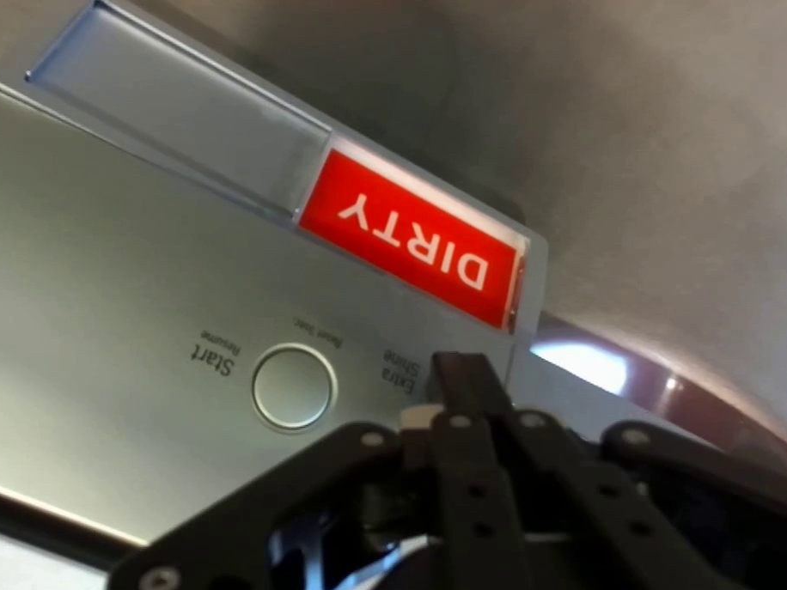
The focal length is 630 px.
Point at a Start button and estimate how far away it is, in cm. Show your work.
Position in the image: (292, 387)
Opposite edges: (263, 416), (321, 359)
Size in pixels = √((321 - 263)² + (416 - 359)²) = 81 px
True size ≈ 2.2 cm
Depth = focal length × true size / size in pixels = 630 × 2.2 / 81 = 17.1 cm
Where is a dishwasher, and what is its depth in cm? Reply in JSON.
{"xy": [54, 274], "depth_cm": 15.5}
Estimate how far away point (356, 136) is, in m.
0.212
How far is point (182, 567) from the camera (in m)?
0.088
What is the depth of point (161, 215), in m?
0.169
